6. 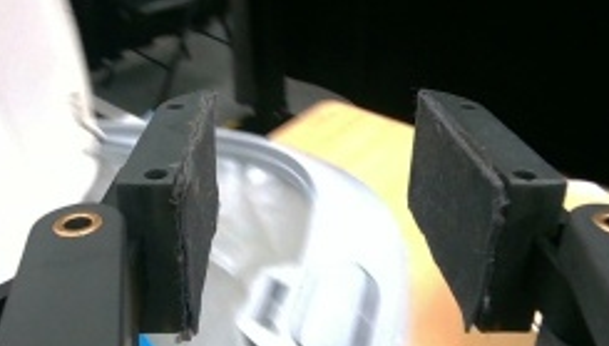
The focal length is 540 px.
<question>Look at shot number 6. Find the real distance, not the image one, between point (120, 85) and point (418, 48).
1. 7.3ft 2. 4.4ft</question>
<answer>2</answer>
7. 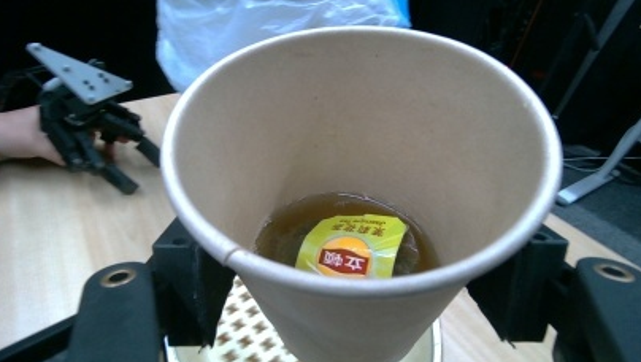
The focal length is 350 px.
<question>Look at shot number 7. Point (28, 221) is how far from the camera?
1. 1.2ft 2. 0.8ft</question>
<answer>1</answer>
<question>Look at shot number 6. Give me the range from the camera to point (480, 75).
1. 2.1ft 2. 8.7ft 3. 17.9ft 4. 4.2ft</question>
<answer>4</answer>
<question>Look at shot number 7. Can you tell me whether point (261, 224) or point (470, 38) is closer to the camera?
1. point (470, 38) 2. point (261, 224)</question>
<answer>2</answer>
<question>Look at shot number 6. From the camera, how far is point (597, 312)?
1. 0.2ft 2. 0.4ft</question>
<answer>1</answer>
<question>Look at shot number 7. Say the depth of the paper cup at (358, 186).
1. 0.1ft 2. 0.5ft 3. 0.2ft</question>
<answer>2</answer>
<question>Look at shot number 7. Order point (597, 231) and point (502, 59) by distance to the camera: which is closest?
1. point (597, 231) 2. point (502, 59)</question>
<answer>1</answer>
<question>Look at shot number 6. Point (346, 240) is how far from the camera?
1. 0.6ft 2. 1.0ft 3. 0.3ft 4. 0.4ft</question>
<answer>1</answer>
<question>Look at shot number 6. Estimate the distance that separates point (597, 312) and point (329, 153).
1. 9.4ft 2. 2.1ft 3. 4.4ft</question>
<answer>2</answer>
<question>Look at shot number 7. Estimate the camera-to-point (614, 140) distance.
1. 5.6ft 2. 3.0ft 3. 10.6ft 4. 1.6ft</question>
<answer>1</answer>
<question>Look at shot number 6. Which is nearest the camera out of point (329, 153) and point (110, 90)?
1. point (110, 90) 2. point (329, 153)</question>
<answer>2</answer>
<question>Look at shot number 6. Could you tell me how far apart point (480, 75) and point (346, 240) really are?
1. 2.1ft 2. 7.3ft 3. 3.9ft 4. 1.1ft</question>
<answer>3</answer>
